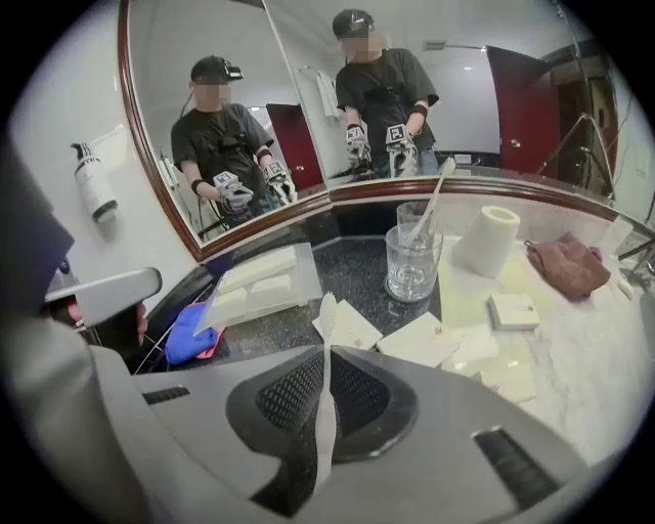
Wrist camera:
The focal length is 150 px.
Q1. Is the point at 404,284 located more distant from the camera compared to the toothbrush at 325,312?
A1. yep

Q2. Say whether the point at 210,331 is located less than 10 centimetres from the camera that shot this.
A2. nope

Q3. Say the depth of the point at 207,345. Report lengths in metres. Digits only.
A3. 0.224

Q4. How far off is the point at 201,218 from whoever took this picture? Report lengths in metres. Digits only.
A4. 0.307

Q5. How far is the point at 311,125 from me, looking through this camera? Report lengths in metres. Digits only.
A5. 0.273

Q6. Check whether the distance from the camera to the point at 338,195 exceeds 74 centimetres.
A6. nope

